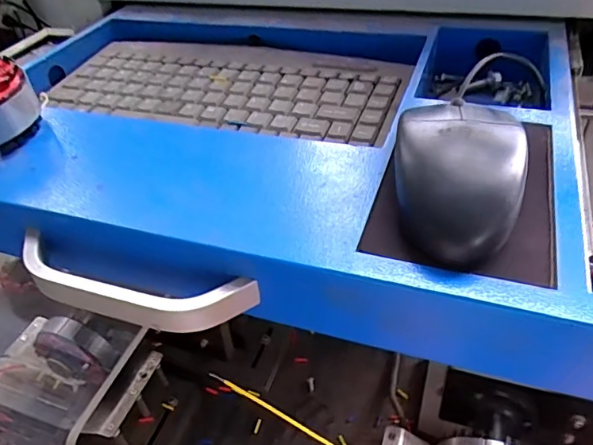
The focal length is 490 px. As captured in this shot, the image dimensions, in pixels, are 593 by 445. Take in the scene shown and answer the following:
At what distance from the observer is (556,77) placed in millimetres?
324

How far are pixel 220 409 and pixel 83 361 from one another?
0.158 metres

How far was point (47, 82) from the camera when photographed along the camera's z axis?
0.418m

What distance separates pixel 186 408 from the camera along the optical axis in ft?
1.825

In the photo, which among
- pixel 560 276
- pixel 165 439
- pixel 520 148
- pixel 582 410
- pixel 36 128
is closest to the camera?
pixel 560 276

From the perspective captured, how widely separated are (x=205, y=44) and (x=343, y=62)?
0.129 m

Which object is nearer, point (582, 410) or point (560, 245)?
point (560, 245)

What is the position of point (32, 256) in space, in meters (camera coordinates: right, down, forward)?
(-0.136, 0.017, 0.251)

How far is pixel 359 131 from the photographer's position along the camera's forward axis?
32.8 centimetres

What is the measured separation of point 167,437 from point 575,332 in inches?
16.31

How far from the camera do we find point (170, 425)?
0.538m

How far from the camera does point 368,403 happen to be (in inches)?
21.52

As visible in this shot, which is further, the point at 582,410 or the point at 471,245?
the point at 582,410

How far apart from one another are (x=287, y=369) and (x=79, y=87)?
37.6 cm

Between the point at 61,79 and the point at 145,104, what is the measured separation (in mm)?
102

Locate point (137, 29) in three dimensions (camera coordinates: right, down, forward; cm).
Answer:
(-15.2, -18.4, 46.9)

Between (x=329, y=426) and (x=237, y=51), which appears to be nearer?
(x=237, y=51)

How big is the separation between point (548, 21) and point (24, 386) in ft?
1.994

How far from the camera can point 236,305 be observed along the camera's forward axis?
23.3 centimetres

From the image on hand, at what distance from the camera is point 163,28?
0.460 meters

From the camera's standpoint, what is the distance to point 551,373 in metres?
0.411

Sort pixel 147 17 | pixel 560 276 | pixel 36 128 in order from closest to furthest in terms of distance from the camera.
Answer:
pixel 560 276 < pixel 36 128 < pixel 147 17

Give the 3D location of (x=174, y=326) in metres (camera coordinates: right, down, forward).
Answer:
(-0.057, 0.048, 0.228)
